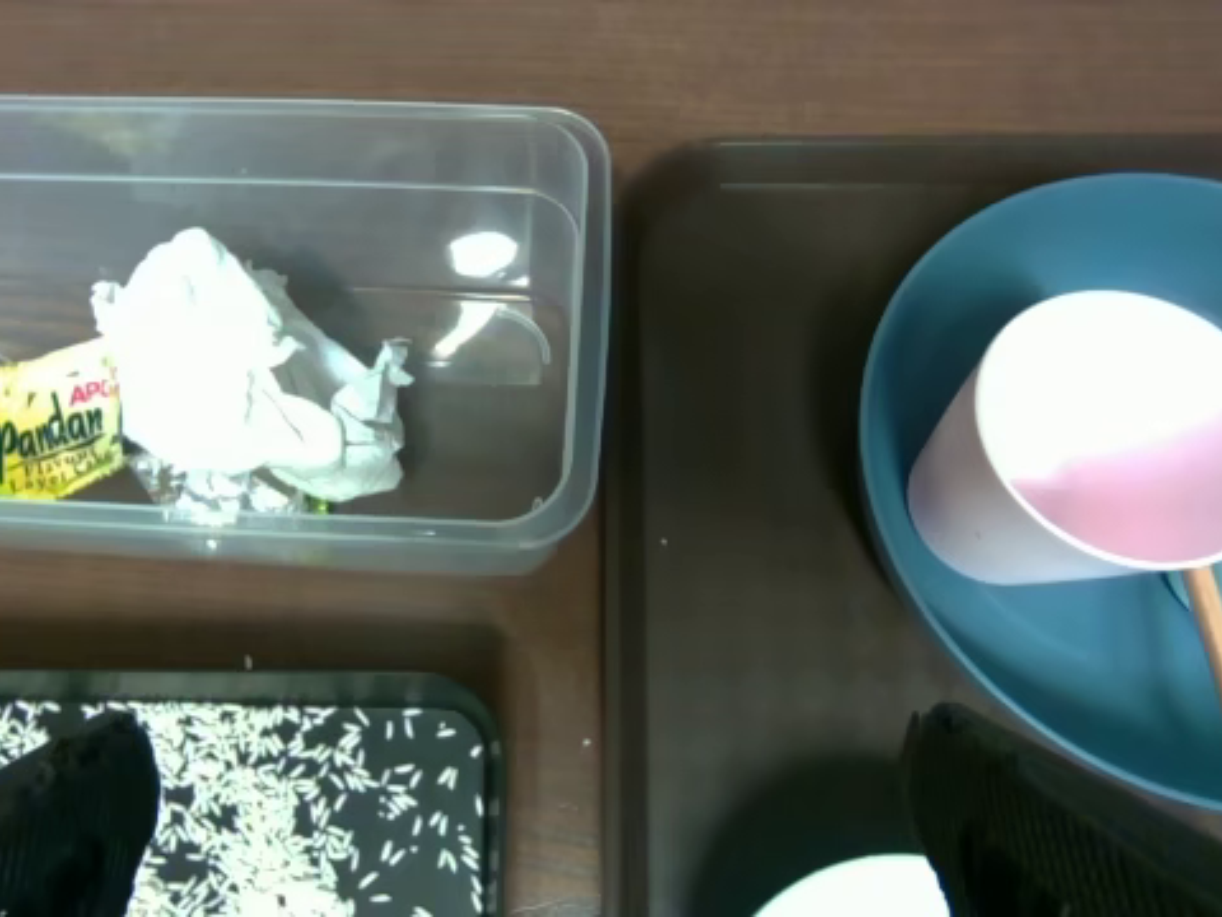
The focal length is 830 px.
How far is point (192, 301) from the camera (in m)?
0.259
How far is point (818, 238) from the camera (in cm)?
33.1
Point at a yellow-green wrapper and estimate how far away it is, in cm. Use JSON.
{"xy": [26, 416], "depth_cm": 30.8}
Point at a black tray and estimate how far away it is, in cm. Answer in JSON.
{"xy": [775, 661], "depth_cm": 28.1}
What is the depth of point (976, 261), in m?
0.284
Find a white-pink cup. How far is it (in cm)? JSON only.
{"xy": [1103, 469], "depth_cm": 26.0}
